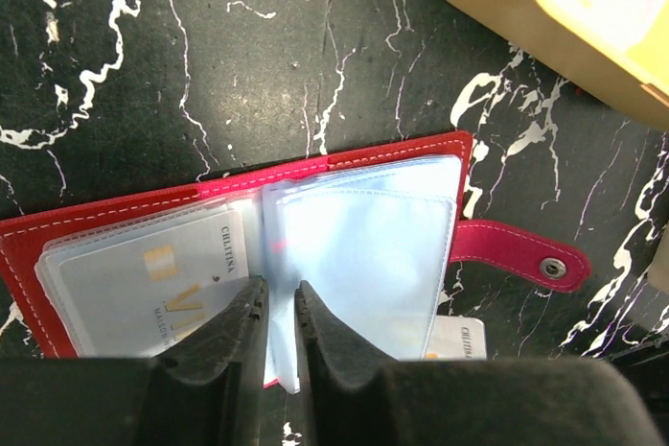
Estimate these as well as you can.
[request] If we only count the gripper's forward direction, how far is the red card holder near (492, 244) from the fingertips? A rough figure will do.
[reply] 3 centimetres
[request] Could you estimate how far the white credit card near (458, 331) is from the camera? A rough figure will do.
[reply] 15 centimetres
[request] Sideways move to line up with the white credit card near (458, 331), please. A rough figure will do.
[reply] Right by 6 centimetres
